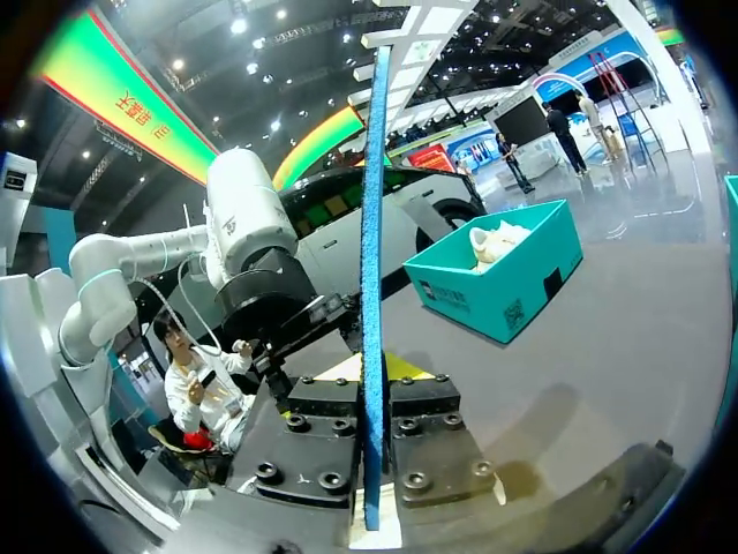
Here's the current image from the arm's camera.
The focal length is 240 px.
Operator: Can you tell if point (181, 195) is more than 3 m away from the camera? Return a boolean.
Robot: True
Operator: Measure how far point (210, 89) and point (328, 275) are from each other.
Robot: 4.72 m
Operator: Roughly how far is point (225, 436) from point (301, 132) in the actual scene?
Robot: 6.85 m
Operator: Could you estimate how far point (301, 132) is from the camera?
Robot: 5.82 m
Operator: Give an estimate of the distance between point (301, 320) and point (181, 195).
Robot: 6.96 m
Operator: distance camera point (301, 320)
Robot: 0.22 m
